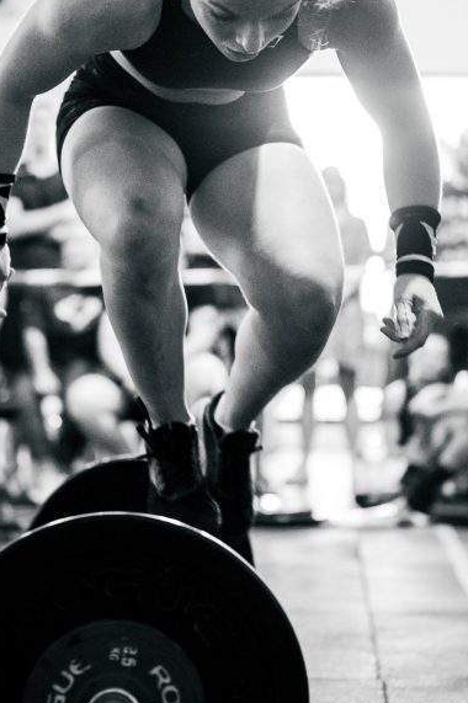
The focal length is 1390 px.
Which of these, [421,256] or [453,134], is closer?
[421,256]

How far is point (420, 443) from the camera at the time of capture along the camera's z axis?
5.79 meters

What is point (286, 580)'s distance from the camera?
13.7 ft

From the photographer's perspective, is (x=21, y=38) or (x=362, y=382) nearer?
(x=21, y=38)

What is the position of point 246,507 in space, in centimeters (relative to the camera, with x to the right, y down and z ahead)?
(2, 25, 222)

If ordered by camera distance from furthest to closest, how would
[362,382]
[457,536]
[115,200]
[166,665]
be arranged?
[362,382] > [457,536] > [115,200] > [166,665]

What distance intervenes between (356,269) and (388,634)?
3.31 metres

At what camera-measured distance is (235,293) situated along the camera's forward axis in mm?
5900

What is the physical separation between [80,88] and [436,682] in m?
1.35

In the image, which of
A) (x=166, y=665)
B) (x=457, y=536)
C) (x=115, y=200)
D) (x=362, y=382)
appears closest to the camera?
(x=166, y=665)

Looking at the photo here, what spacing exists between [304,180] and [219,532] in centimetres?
55

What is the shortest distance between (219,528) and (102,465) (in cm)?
47

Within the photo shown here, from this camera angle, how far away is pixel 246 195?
2.07 m

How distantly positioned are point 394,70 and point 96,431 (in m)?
3.77

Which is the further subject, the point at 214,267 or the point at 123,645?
the point at 214,267

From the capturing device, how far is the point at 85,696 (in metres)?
1.54

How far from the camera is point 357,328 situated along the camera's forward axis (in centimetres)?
667

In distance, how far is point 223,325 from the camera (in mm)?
5665

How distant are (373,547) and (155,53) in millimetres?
3351

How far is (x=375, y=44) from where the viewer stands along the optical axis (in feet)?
6.20

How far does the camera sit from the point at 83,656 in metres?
1.54

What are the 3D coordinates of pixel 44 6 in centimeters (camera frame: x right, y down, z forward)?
(-24, -45, 177)

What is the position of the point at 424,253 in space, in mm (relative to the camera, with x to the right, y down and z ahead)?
(276, -143, 2029)
